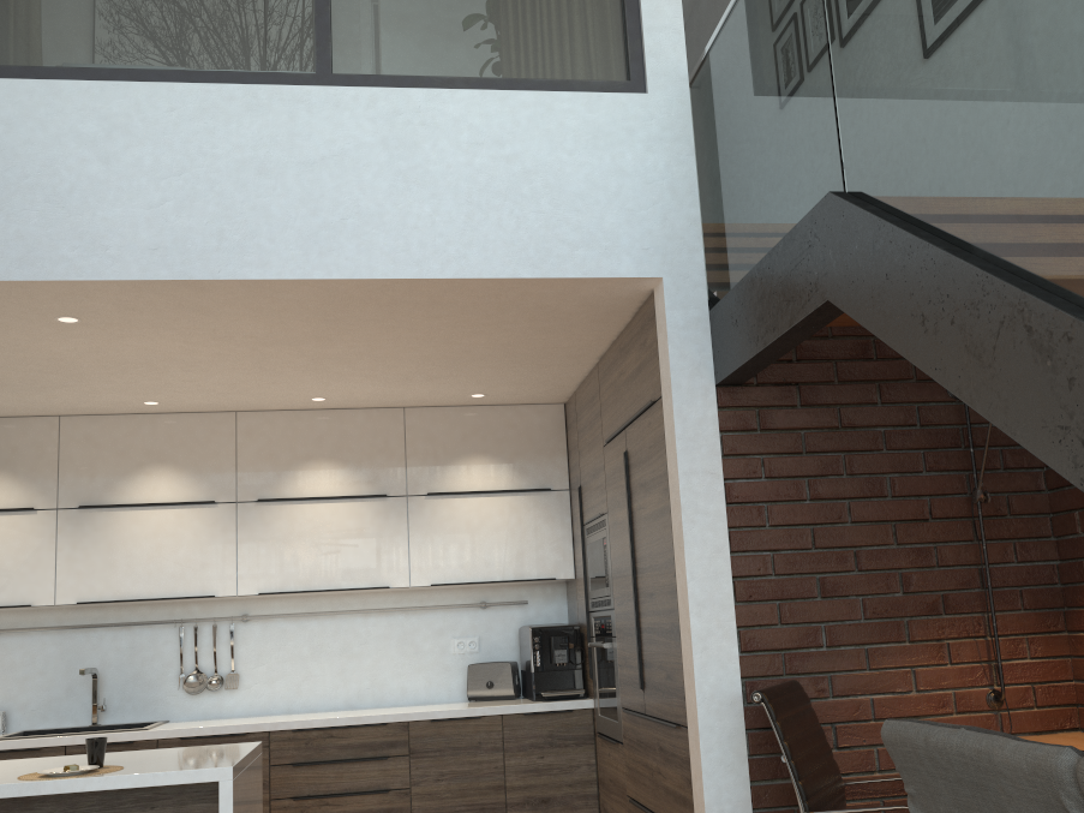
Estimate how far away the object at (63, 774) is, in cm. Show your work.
Edges: (19, 775), (122, 767)
True size ~ 32.4 cm
Size in pixels = sqrt((122 - 19)**2 + (775 - 767)**2) = 103 px
Focal length ~ 1060 px
Distance from the camera = focal length * true size / size in pixels = 1060 * 32.4 / 103 = 333.4 cm
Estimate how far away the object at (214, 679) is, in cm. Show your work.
Edges: (212, 623), (212, 691)
True size ~ 35.2 cm
Size in pixels = 691 - 623 = 68 px
Distance from the camera = focal length * true size / size in pixels = 1060 * 35.2 / 68 = 548.7 cm
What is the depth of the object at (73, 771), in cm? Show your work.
Edges: (38, 773), (101, 768)
True size ~ 19.4 cm
Size in pixels = sqrt((101 - 38)**2 + (773 - 768)**2) = 63 px
Distance from the camera = focal length * true size / size in pixels = 1060 * 19.4 / 63 = 326.4 cm
